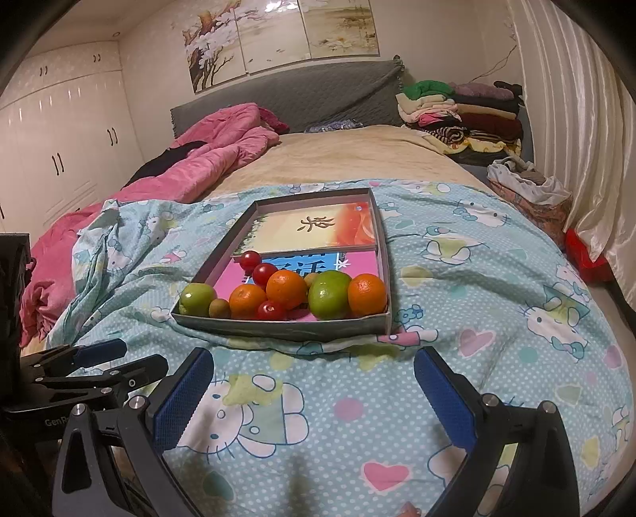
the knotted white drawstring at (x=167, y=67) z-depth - not in this picture
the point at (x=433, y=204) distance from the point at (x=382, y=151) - 51 centimetres
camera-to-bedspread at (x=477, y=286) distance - 23 centimetres
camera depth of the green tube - not found
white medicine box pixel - no white medicine box visible
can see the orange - Y
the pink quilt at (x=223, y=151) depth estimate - 86 centimetres
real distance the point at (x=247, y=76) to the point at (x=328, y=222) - 228 centimetres
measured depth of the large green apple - 21 centimetres
